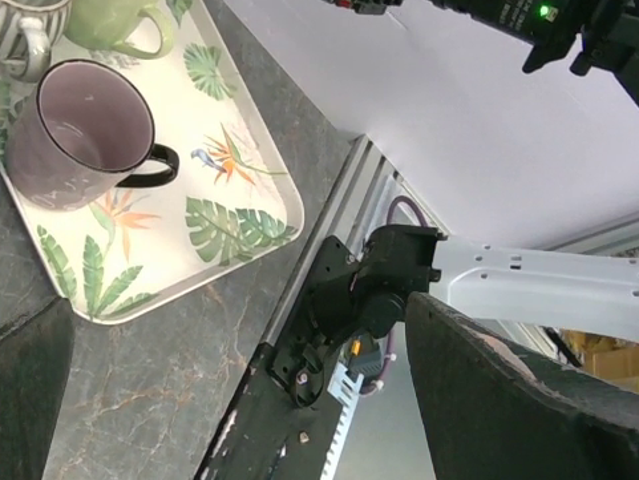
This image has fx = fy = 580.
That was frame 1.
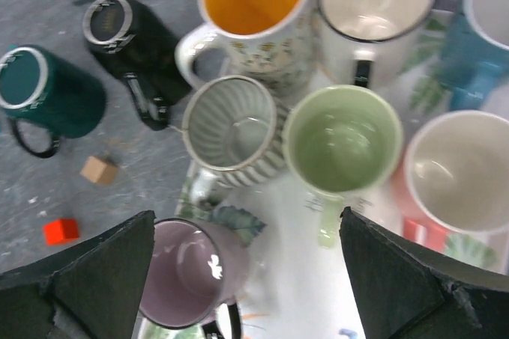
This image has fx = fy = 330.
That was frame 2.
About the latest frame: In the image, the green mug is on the right.
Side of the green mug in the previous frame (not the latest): left.
